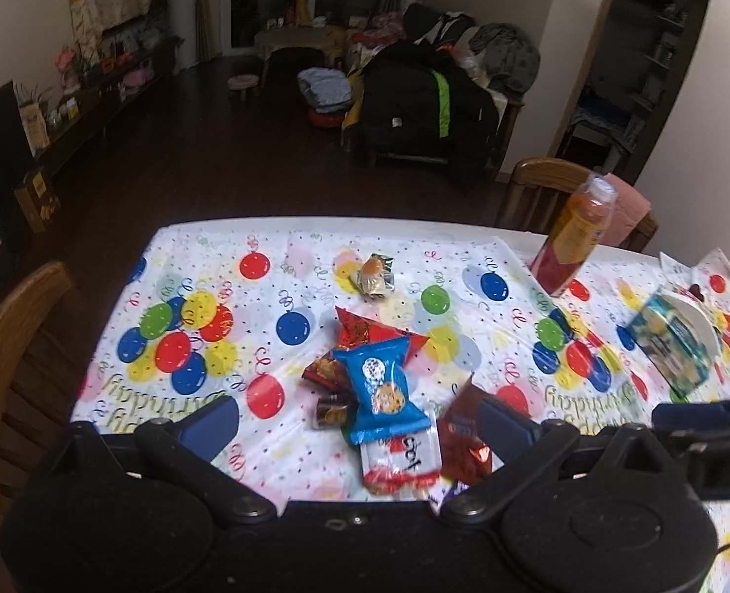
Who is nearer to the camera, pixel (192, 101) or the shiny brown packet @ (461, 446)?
shiny brown packet @ (461, 446)
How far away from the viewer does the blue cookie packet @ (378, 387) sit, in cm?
29.5
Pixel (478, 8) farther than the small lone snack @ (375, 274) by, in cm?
162.6
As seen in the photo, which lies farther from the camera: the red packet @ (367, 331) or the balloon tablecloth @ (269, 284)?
balloon tablecloth
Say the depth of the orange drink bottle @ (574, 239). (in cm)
41.8
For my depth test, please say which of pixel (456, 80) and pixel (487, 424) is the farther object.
pixel (456, 80)
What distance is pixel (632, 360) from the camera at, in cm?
43.0
